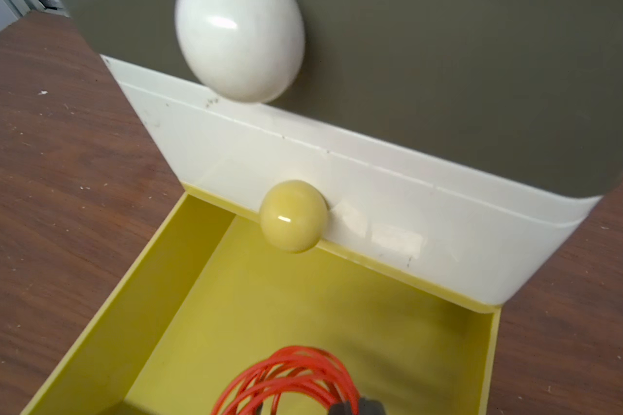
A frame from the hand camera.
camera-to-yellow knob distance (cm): 12.9
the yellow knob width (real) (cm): 2.7
